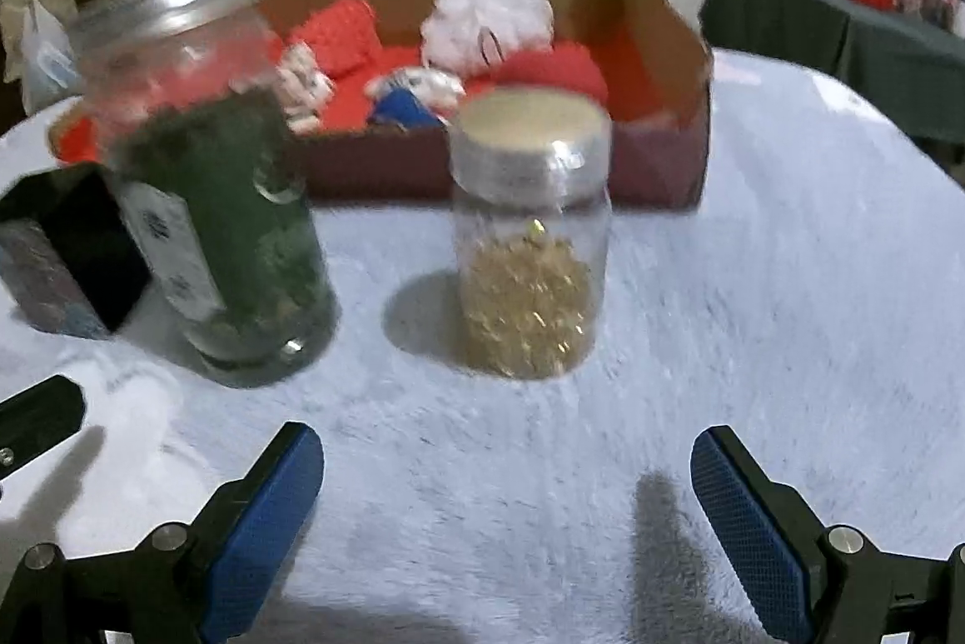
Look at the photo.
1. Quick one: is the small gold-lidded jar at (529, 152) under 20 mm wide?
no
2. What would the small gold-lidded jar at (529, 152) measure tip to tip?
Around 83 mm, longest side.
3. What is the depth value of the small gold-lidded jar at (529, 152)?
Its depth is about 109 mm.
